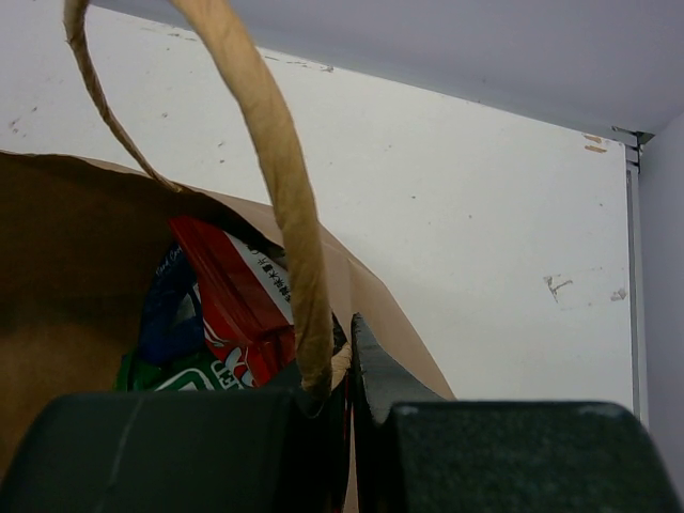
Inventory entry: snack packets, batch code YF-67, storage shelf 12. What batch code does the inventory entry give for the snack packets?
The batch code for the snack packets is YF-67.
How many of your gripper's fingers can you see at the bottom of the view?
Two fingers
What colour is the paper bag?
The paper bag is brown.
Tell me the distance between the spot at (289, 214) and point (530, 291). In mm, please. Number only.
491
Camera distance of the spot at (289, 214) in mm? Number only.
59
If I'm looking through this camera, how far away is point (172, 18) in mm? Number only.
621
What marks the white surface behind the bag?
Small dark scuffs and specks
